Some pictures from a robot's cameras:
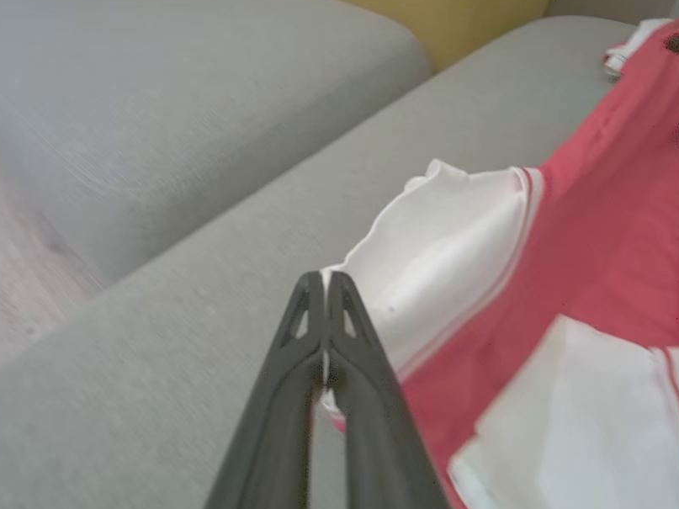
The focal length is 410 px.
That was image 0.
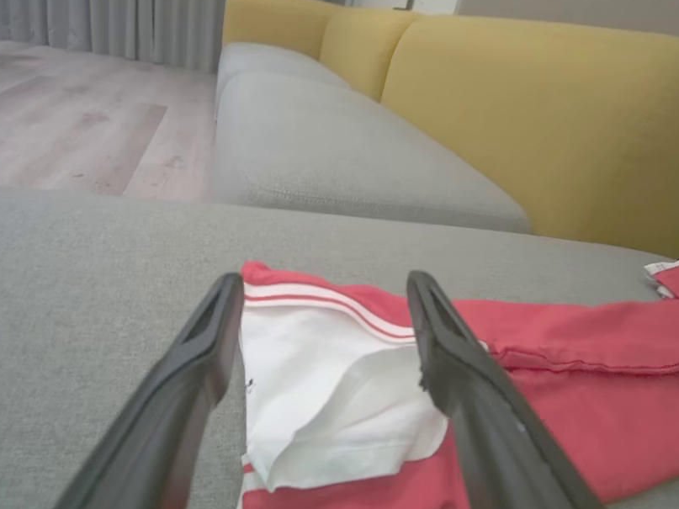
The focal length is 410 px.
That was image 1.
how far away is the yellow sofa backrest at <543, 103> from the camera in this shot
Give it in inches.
32.3

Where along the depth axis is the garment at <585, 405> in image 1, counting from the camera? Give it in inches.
10.1

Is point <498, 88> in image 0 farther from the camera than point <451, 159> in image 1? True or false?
false

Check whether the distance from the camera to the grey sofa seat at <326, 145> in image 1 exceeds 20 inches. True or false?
true

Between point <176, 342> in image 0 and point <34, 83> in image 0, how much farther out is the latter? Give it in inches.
10.5

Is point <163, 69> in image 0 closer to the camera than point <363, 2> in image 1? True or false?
true

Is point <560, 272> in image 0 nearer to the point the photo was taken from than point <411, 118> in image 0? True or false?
true

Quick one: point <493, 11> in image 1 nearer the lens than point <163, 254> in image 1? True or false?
false

